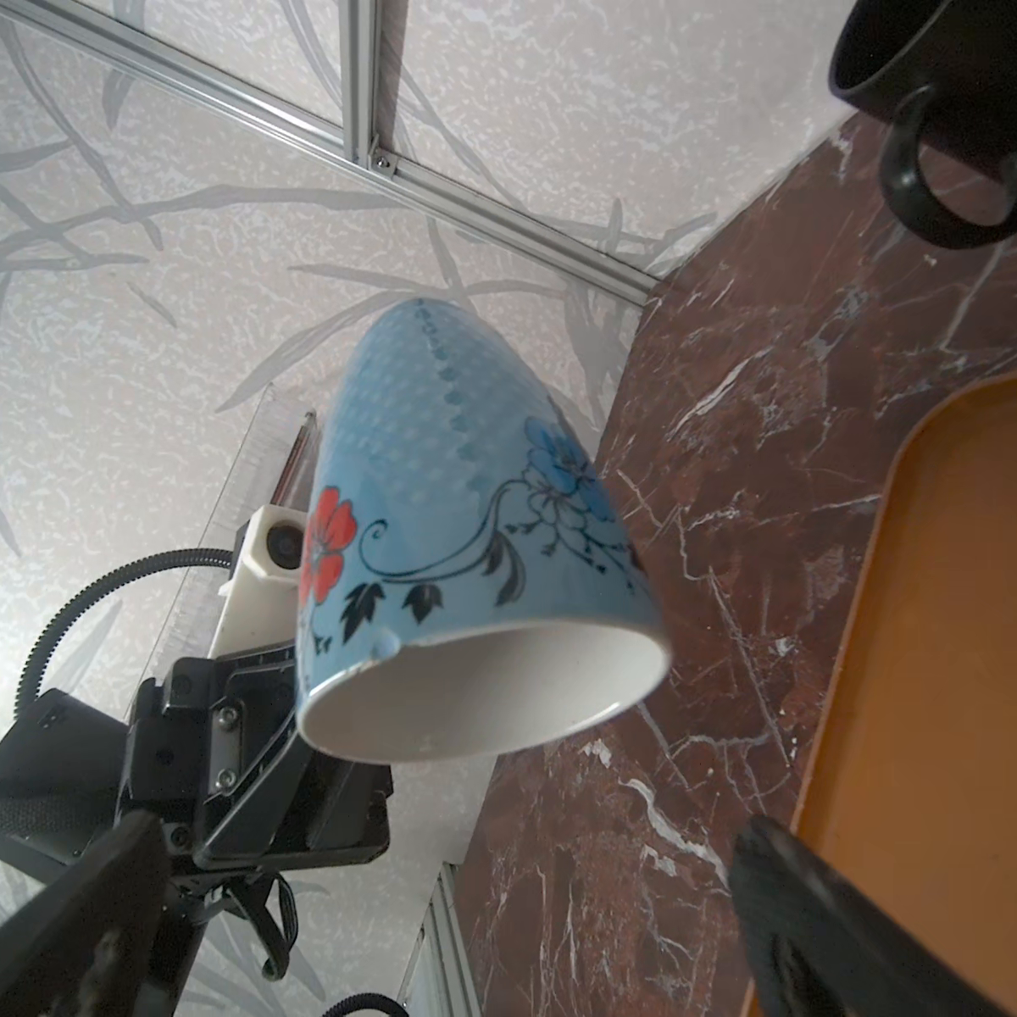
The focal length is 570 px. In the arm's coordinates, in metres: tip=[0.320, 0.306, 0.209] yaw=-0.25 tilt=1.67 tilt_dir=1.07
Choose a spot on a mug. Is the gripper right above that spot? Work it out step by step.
Mug: pixel (480, 626)
Where the gripper would land: right of the image
Gap right in the image ~ 0.033 m (measured parallel to the ground, though from here the point appears left of the landing spot)
Gap up in the image ~ 0.007 m
Image right, in the arm's axes = (cos(yaw), sin(yaw)) = (cos(-0.25), sin(-0.25)) = (0.969, -0.247)
Image up, in the arm's axes = (-sin(yaw), cos(yaw)) = (0.247, 0.969)
Move = gap right * image right + gap up * image up = 0.033 * (0.969, -0.247) + 0.007 * (0.247, 0.969) = (0.034, -0.001) m
Goal = tip + move = (0.320, 0.306) + (0.034, -0.001) = (0.354, 0.305) m
Length of the move = sqrt(0.034**2 + (-0.001)**2) = 0.034 m
Lined up (within 0.02 m)? 0.034 >= 0.02, so no
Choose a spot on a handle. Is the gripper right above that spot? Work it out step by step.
Handle: pixel (931, 220)
Where the gripper would land: right of the image
Gap right in the image ~ 0.201 m (measured parallel to the ground, though from here the point appears left of the landing spot)
Gap up in the image ~ 0.163 m
Image right, in the arm's axes = (cos(yaw), sin(yaw)) = (cos(-0.25), sin(-0.25)) = (0.969, -0.247)
Image up, in the arm's axes = (-sin(yaw), cos(yaw)) = (0.247, 0.969)
Move = gap right * image right + gap up * image up = 0.201 * (0.969, -0.247) + 0.163 * (0.247, 0.969) = (0.235, 0.108) m
Goal = tip + move = (0.320, 0.306) + (0.235, 0.108) = (0.555, 0.414) m
Length of the move = sqrt(0.235**2 + 0.108**2) = 0.259 m
Lined up (within 0.02 m)? 0.259 >= 0.02, so no
